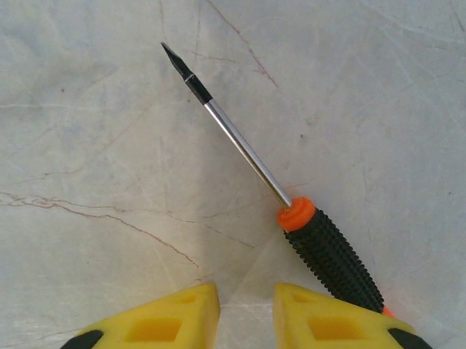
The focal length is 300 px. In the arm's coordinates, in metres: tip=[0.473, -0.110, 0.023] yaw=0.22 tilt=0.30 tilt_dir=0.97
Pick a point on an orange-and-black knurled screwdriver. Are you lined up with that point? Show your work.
Orange-and-black knurled screwdriver: at (311, 233)
Going straight down, the gripper lands at: (242, 296)
Gap right in the picture ≈ 0.018 m
Gap up in the picture ≈ 0.023 m
Picture right, in the arm's axes = (cos(yaw), sin(yaw)) = (cos(0.22), sin(0.22)) = (0.976, 0.218)
Picture up, in the arm's axes = (-sin(yaw), cos(yaw)) = (-0.218, 0.976)
Move = gap right * picture right + gap up * picture up = 0.018 * (0.976, 0.218) + 0.023 * (-0.218, 0.976) = (0.013, 0.026) m
Goal = tip + move = (0.473, -0.110) + (0.013, 0.026) = (0.486, -0.084) m
Distance to move = sqrt(0.013^2 + 0.026^2) = 0.029 m
Lined up (within 0.02 m)? 0.029 >= 0.02, so no
